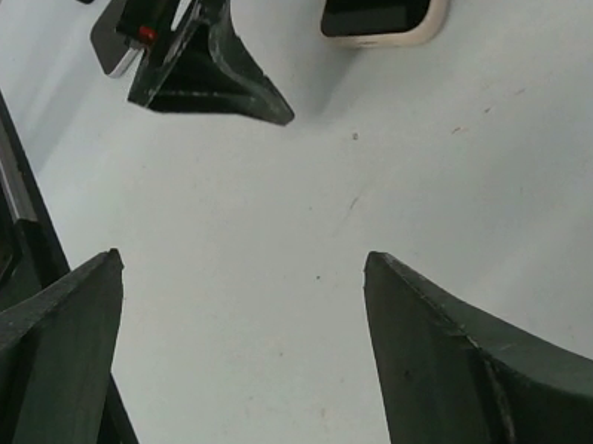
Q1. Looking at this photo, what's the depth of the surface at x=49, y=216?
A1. roughly 52.0cm

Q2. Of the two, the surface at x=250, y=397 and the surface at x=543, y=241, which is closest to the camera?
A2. the surface at x=543, y=241

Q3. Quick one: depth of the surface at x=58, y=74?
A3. roughly 55.7cm

